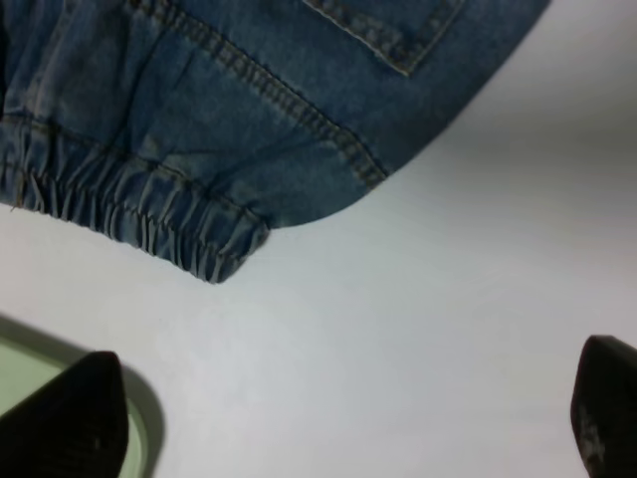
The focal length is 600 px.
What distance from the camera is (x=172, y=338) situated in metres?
0.289

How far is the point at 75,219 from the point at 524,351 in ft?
0.709

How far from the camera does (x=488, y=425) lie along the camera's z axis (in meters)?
0.271

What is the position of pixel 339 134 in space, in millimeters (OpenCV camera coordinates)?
(9, -47, 273)

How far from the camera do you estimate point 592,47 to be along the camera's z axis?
0.847 ft

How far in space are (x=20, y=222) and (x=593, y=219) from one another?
0.265 metres

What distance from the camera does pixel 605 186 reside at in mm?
260

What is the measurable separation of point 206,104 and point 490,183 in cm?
13.3

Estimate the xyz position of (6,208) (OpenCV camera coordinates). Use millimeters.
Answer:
(-153, -14, 298)

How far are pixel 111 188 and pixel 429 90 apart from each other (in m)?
0.154

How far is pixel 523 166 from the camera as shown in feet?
0.866

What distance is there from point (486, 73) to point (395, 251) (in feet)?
0.284

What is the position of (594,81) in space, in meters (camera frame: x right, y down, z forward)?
(0.116, -0.066, 0.259)

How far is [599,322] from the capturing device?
0.865 ft

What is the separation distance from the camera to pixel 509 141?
10.40 inches

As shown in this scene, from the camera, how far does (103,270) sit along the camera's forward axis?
11.51 inches

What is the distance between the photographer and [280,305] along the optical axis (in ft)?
0.922

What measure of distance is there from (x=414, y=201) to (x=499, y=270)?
1.88 inches
